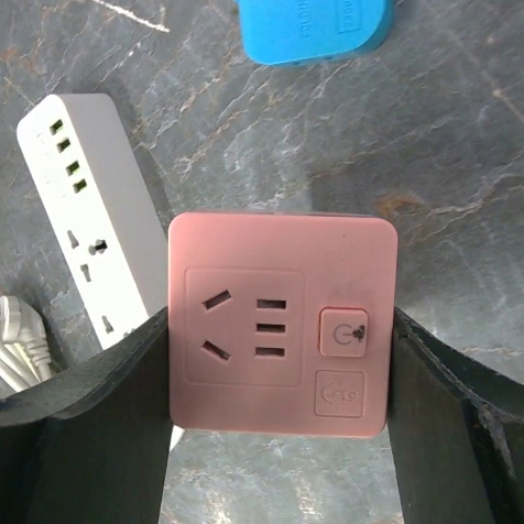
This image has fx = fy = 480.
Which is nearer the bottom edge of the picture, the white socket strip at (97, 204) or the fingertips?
the fingertips
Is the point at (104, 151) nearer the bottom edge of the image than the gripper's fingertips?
no
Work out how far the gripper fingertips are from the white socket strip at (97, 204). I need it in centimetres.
13.4 centimetres
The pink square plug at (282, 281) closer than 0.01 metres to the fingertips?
no
